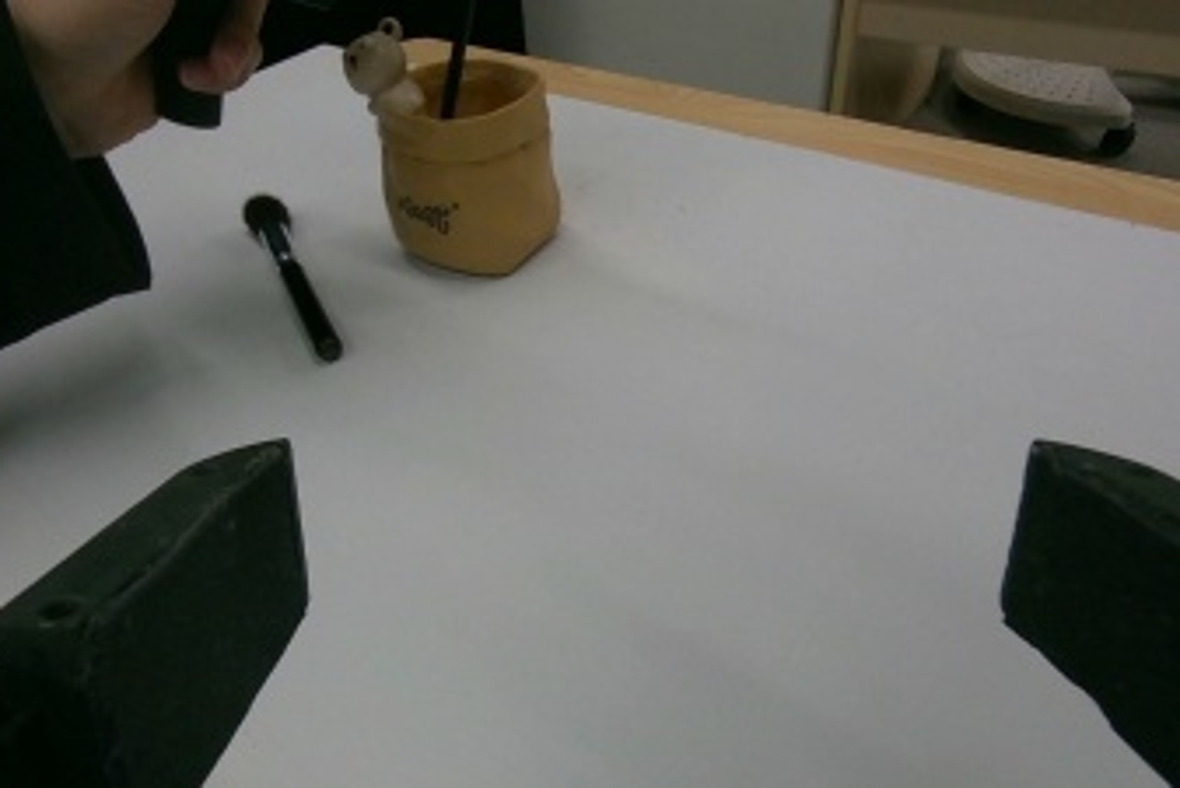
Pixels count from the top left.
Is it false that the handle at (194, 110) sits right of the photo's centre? yes
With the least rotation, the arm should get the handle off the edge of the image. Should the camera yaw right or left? right
